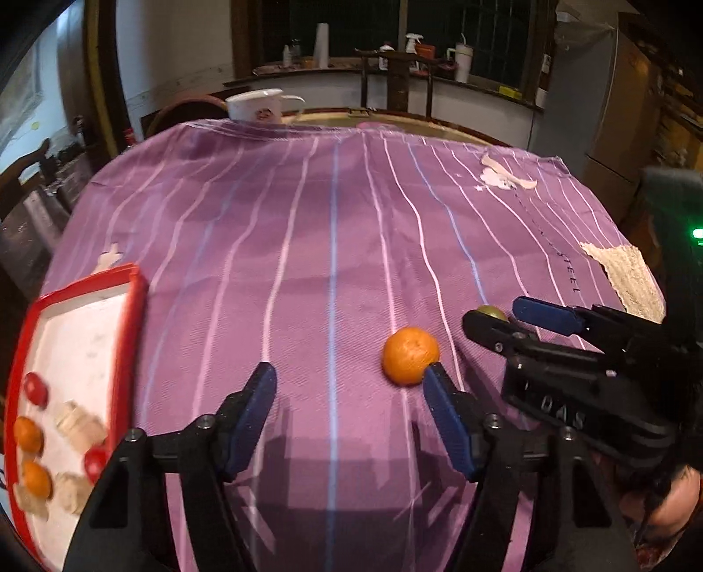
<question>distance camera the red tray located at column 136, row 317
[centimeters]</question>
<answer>16.4cm</answer>
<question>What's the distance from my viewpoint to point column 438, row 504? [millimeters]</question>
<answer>109mm</answer>
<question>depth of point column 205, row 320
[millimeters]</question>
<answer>180mm</answer>
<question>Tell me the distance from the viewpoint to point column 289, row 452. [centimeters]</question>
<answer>13.1cm</answer>
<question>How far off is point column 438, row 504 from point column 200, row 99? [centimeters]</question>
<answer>181.8cm</answer>
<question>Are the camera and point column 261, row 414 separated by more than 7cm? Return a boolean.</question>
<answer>true</answer>
